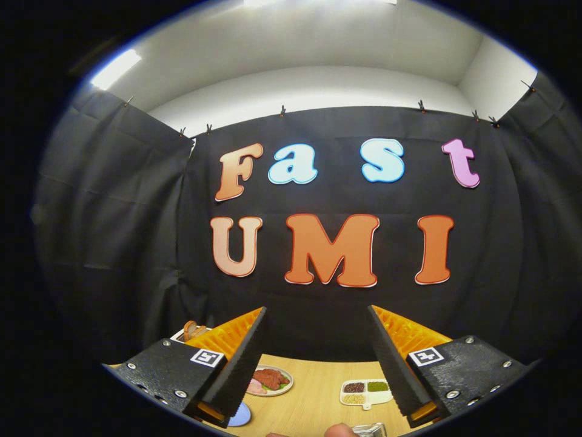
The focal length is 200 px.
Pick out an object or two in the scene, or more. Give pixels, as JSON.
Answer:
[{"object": "blue disc", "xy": [240, 416]}, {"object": "wooden table", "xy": [315, 394]}]

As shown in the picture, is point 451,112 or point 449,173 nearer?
point 449,173

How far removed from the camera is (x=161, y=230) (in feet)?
3.132

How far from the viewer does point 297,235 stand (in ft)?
2.733

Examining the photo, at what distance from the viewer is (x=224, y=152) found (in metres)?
1.126

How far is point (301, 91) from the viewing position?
3.656ft

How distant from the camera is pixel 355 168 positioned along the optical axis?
2.744 ft

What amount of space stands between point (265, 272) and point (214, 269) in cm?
30.8

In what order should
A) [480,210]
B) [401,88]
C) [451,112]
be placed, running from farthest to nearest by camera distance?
[401,88] > [451,112] > [480,210]

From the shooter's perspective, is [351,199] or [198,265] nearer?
[351,199]

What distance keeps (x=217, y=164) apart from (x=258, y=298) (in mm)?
879

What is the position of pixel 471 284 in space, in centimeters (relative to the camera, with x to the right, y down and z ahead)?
(76.4, 32.6, 54.0)

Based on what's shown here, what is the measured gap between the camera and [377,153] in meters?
0.822

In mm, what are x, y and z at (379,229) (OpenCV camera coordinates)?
(351, 50, 738)

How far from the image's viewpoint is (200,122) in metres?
1.338

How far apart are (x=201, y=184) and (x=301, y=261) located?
0.801m

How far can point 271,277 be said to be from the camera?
83.1cm

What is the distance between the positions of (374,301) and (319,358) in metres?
0.392
